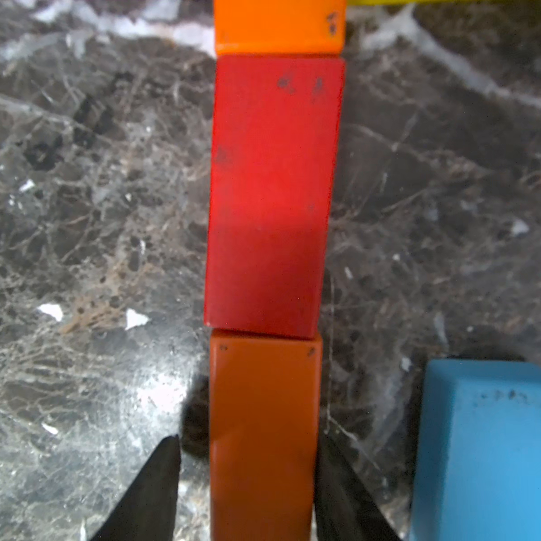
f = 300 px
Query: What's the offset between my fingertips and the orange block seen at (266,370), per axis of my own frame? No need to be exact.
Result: right: 6 millimetres, up: 33 millimetres, back: 3 millimetres
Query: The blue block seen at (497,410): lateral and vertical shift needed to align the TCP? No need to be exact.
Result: right: 62 millimetres, up: 28 millimetres
